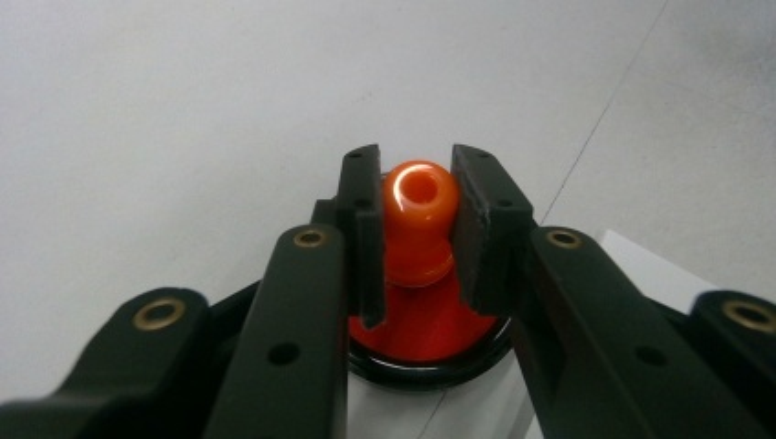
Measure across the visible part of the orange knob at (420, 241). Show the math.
Physical span ≈ 3.2 cm
Edges: (420, 161), (420, 286)
Span in pixels = 286 − 161 = 125 px
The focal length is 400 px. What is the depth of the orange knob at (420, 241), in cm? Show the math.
Depth = focal length × physical span ÷ span in pixels = 400 × 3.2 ÷ 125 = 10.2 cm
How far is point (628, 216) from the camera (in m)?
0.138
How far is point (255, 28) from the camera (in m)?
0.194
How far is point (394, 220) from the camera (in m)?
0.099
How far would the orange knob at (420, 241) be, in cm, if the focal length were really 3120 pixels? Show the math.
Depth = focal length × physical span ÷ span in pixels = 3120 × 3.2 ÷ 125 = 79.9 cm
